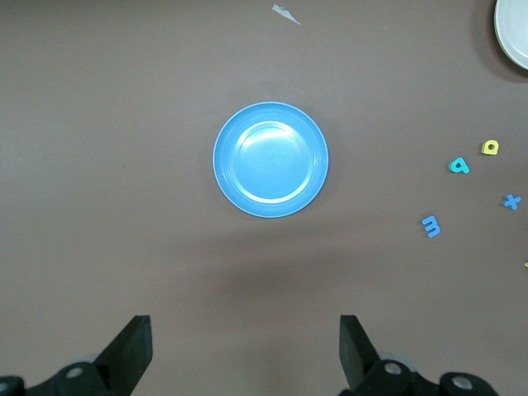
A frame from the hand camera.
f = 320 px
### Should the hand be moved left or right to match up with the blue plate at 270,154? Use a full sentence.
The blue plate at 270,154 is positioned to the gripper's right.

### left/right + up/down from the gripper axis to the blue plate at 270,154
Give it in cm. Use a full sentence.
Aligning the claw with the blue plate at 270,154 in the end effector's frame takes 1.6 cm to the right and 10.9 cm up.

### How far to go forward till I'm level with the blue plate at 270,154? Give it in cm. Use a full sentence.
Along the tool axis, the blue plate at 270,154 sits beyond the tool tip by 41.1 cm.

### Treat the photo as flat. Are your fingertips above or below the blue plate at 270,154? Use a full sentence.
The fingertips appear below the blue plate at 270,154 in the photo.

